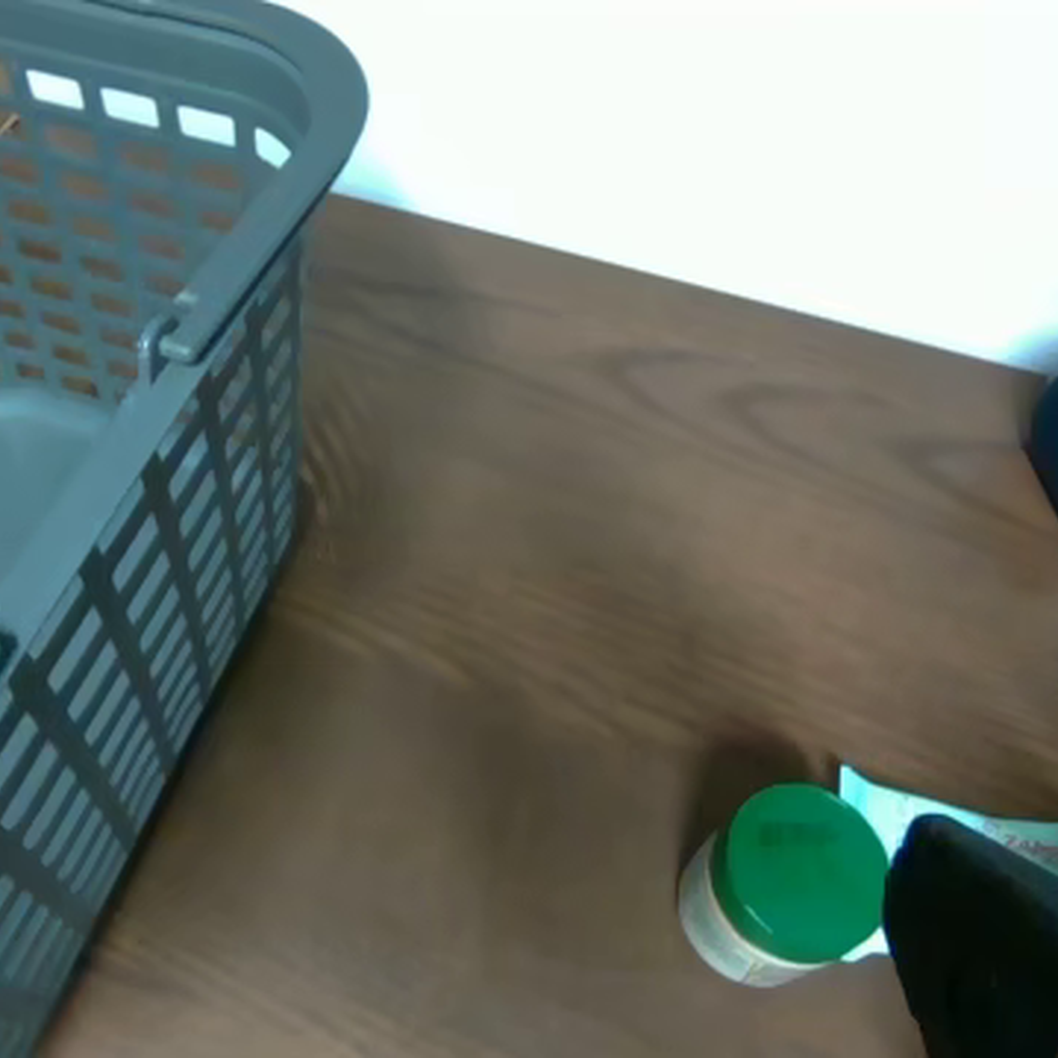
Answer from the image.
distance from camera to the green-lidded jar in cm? 37.4 cm
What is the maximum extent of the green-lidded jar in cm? 9.2 cm
